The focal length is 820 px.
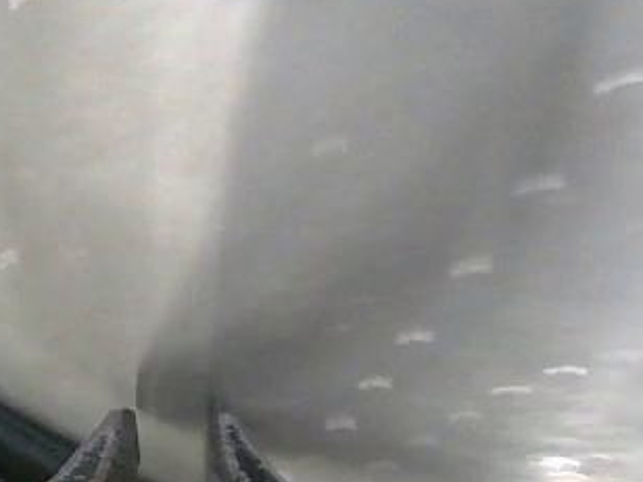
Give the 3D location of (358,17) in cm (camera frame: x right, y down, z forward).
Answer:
(0.4, -2.6, 10.1)

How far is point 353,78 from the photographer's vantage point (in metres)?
0.105

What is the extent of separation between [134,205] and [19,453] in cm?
6.5

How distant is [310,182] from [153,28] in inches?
1.15

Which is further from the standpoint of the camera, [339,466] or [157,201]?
[339,466]

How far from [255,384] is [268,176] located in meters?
0.041

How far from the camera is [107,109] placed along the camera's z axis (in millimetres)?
116

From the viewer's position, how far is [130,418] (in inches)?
5.28

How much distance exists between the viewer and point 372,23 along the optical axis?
0.101 meters

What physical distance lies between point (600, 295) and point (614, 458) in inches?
1.18

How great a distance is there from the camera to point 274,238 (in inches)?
4.77

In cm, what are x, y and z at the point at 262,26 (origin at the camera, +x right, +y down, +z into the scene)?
(-0.8, -2.7, 10.4)

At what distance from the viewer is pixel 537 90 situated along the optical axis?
0.330ft

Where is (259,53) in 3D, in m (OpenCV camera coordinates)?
(-0.008, -0.024, 0.106)

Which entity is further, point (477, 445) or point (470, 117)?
point (477, 445)

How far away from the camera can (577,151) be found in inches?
4.08

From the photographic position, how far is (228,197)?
119mm

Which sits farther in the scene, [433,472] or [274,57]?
[433,472]

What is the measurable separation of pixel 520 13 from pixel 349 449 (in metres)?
0.077

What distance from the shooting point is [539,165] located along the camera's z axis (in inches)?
4.16
